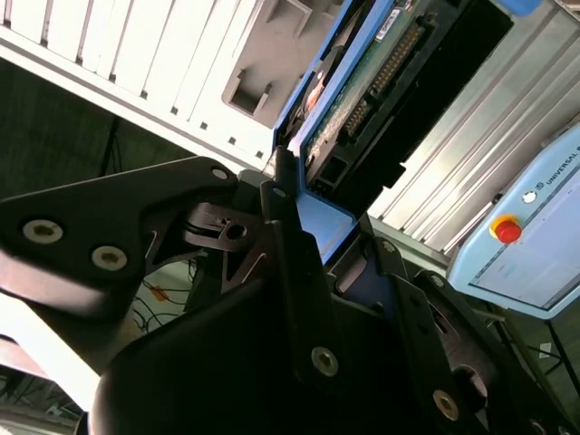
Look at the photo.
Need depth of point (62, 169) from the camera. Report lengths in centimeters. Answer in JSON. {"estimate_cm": 138}
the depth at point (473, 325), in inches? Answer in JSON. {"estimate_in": 4}
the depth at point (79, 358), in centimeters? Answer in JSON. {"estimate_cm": 6}
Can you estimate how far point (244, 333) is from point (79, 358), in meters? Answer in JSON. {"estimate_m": 0.03}
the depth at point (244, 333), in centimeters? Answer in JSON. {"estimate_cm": 7}
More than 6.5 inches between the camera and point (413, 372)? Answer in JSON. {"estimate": false}
